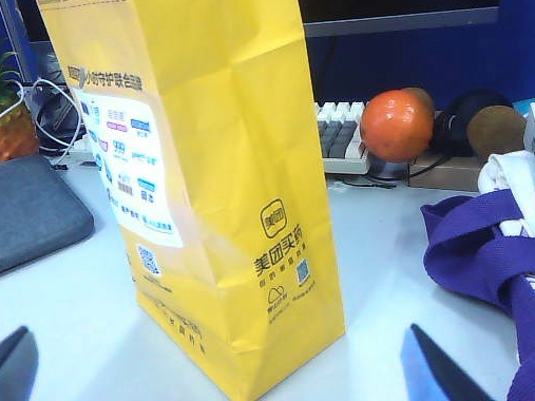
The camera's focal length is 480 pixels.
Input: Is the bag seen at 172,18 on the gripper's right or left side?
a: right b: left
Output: b
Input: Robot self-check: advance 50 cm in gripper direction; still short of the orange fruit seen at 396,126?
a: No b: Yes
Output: a
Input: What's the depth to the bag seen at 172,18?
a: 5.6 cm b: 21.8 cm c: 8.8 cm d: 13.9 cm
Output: b
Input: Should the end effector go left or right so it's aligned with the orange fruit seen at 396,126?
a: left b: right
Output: b
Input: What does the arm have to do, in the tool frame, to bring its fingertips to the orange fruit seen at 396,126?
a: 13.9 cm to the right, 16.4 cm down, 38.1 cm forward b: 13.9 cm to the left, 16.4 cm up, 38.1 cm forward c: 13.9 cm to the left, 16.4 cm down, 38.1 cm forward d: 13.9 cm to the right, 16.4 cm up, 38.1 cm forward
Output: a
